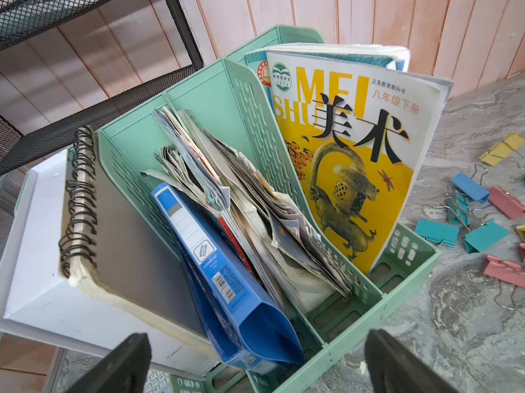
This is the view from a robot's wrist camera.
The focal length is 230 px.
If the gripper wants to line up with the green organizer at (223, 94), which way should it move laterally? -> left
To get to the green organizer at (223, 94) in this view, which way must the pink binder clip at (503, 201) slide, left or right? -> left
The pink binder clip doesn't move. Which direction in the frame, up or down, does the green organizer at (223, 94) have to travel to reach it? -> down
